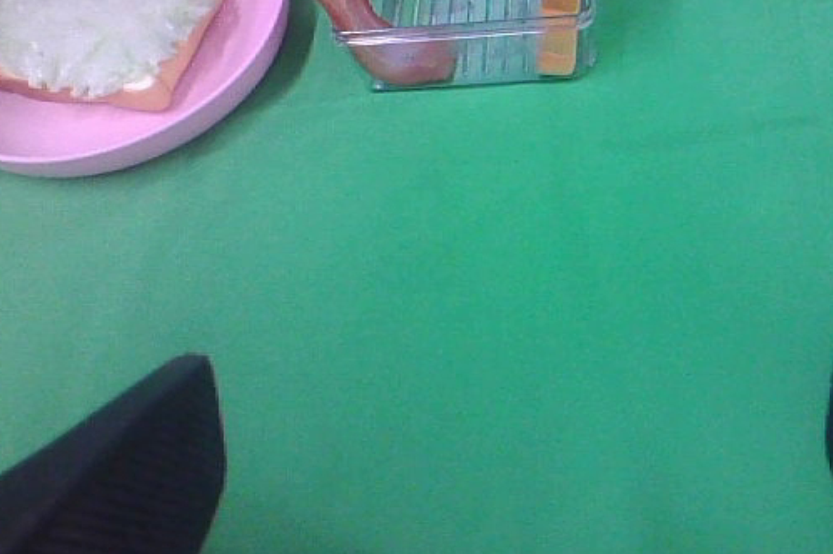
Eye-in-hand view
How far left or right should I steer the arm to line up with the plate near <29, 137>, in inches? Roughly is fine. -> Left by 10 in.
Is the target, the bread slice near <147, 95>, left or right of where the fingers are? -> Left.
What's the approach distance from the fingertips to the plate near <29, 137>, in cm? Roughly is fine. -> 33 cm.
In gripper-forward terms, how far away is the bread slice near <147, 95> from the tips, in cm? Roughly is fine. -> 33 cm.
